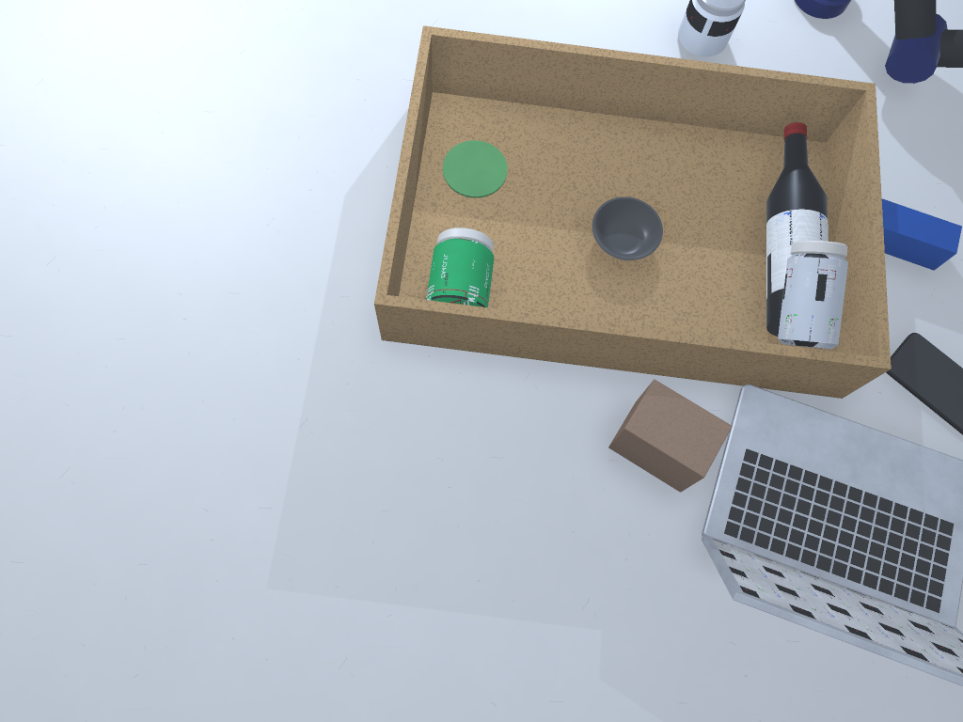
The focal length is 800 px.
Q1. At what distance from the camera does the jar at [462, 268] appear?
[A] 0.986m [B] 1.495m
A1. A

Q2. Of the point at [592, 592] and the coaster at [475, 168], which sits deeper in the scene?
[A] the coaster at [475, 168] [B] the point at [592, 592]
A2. A

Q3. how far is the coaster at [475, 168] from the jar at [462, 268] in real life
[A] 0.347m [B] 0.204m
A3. B

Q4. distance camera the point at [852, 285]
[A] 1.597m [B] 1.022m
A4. B

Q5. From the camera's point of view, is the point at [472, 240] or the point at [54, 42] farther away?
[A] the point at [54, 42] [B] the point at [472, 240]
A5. A

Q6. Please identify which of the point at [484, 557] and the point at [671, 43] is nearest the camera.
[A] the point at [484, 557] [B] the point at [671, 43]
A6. A

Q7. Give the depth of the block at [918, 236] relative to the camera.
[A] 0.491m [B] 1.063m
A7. B

